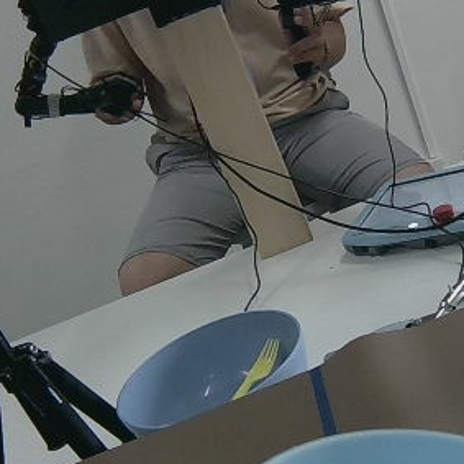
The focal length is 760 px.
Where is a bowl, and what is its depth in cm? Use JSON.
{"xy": [195, 373], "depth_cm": 82.7}
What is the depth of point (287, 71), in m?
1.62
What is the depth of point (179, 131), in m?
1.65
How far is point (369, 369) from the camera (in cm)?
63.0
